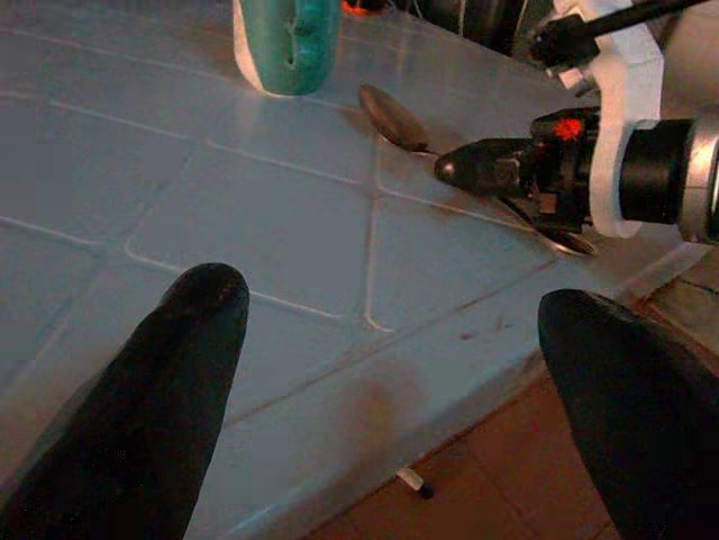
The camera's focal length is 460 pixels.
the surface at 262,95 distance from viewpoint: 33.3 centimetres
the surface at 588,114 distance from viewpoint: 20.7 centimetres
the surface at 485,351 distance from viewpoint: 17.9 centimetres
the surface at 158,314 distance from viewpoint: 7.6 centimetres
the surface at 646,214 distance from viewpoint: 19.4 centimetres
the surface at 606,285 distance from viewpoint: 22.2 centimetres
